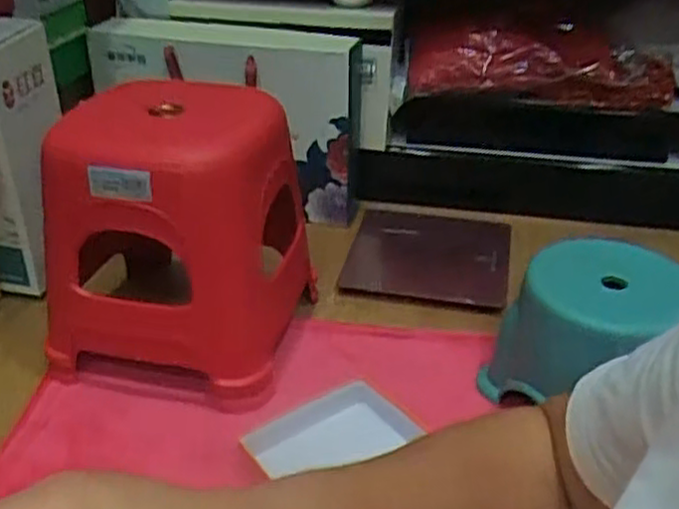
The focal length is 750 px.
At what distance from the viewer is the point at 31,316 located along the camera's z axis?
1176 millimetres

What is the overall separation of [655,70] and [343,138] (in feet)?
1.810

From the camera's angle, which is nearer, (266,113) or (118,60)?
(266,113)

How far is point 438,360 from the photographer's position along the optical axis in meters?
1.045

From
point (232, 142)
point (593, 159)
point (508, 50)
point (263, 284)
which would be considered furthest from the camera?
point (593, 159)

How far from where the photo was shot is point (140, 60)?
1.251 meters

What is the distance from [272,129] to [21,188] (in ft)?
1.343

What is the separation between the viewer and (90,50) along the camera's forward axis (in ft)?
4.137

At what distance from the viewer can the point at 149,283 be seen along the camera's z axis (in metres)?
1.232

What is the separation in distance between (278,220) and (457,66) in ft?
1.529

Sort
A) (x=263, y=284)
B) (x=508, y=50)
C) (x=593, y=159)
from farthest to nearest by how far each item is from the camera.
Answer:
1. (x=593, y=159)
2. (x=508, y=50)
3. (x=263, y=284)

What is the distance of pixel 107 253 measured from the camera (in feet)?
3.761

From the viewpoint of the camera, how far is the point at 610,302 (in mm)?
898

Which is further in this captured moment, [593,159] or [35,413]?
[593,159]

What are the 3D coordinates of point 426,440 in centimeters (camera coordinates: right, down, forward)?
(4.6, 9.7, 39.0)

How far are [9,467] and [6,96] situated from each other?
481mm

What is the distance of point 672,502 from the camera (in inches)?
10.66

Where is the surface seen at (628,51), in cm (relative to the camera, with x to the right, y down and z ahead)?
(49.2, -34.6, 127.7)

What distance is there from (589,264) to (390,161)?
57.8 centimetres

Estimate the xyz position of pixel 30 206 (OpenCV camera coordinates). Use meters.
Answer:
(-0.454, -0.071, 1.087)

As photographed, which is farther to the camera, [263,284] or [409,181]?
[409,181]

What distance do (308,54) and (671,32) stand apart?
2.035ft

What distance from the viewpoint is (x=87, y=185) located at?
822 mm
